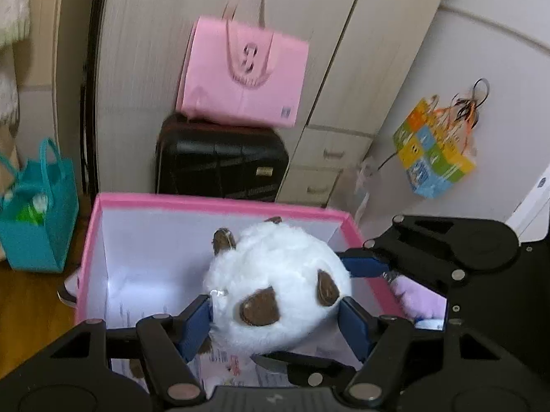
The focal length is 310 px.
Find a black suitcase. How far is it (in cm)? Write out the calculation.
Pixel: (223, 157)
Opposite edges: (155, 152), (288, 162)
Span in pixels = sqrt((288 - 155)^2 + (162 - 152)^2) = 133 px
True span ≈ 36.0 cm
Depth = focal length * true span / span in pixels = 310 * 36.0 / 133 = 83.9 cm
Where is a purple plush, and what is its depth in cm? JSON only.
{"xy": [420, 302], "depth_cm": 31.2}
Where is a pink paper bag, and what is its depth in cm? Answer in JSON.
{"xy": [244, 82], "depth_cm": 72.5}
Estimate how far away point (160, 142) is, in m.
0.740
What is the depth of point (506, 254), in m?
0.126
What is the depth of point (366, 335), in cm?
10.7
